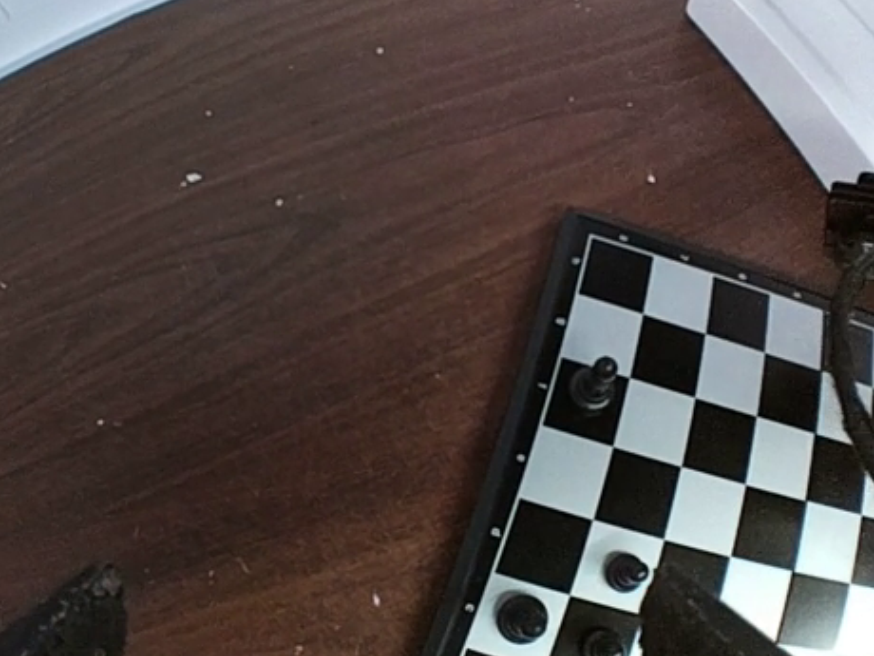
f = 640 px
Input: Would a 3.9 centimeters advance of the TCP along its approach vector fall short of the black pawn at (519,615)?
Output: Yes.
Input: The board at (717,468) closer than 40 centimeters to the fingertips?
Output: Yes.
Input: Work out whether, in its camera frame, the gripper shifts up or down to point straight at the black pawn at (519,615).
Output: Down, in the camera frame.
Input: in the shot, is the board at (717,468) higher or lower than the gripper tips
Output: The board at (717,468) is higher in the shot.
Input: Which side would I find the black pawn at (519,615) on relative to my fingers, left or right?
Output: Right for the black pawn at (519,615).
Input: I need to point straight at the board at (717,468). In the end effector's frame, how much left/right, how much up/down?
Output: Move 14.0 centimeters right and 8.3 centimeters down.
